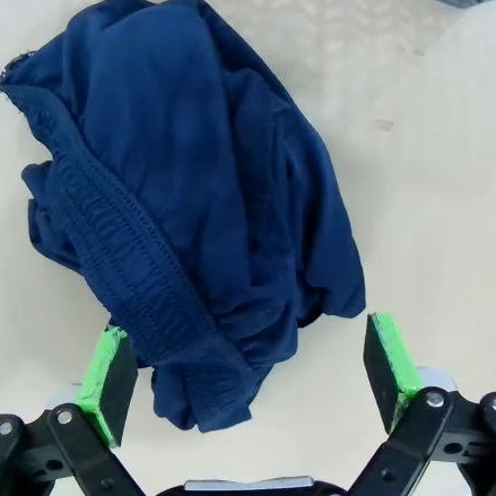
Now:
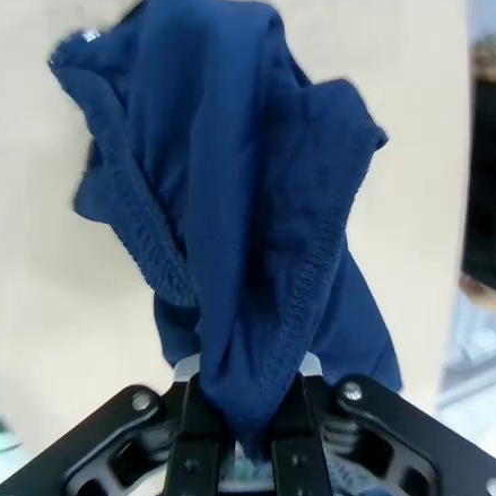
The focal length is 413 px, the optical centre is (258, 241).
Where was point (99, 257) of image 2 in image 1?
[42, 335]
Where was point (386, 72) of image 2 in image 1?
[475, 189]
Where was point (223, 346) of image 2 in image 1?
on the gripper
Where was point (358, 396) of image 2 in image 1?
on the gripper
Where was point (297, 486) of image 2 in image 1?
on the gripper
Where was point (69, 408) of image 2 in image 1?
out of view
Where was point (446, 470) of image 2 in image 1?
on the gripper
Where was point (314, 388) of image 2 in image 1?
on the gripper
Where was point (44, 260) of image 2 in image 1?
out of view
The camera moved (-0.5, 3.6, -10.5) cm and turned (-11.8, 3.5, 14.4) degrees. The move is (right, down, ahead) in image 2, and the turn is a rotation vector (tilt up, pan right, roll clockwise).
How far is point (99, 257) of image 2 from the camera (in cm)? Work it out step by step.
Match in image 1: (42, 335)
Lens distortion: too large to triangulate
Depth by eye ~ 36.6 cm
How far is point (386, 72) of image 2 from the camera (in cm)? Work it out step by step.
Match in image 1: (475, 189)
Lens distortion: too large to triangulate
Depth by eye ~ 36.5 cm
